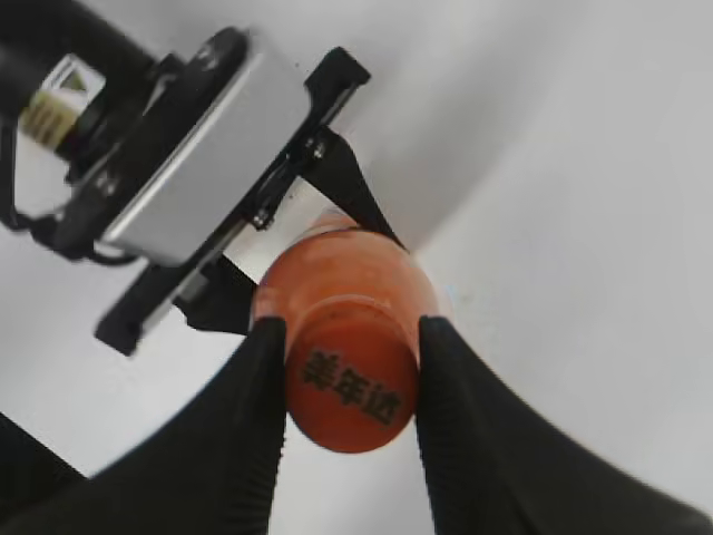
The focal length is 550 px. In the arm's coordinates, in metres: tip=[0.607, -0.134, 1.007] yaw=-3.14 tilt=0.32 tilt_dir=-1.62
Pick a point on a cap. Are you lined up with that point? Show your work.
Cap: at (350, 383)
Where the gripper would land: (353, 361)
Gap right in the picture ≈ -0.001 m
Gap up in the picture ≈ -0.002 m
Picture right, in the arm's axes = (cos(yaw), sin(yaw)) = (cos(-3.14), sin(-3.14)) = (-1.000, -0.002)
Picture up, in the arm's axes = (-sin(yaw), cos(yaw)) = (0.002, -1.000)
Move = gap right × picture right + gap up × picture up = -0.001 × (-1.000, -0.002) + (-0.002) × (0.002, -1.000) = (0.001, 0.002) m
New position = tip + move = (0.607, -0.134) + (0.001, 0.002) = (0.608, -0.132) m
Distance to move = √(0.001² + 0.002²) = 0.002 m
Lined up (within 0.02 m)? 0.002 < 0.02, so yes
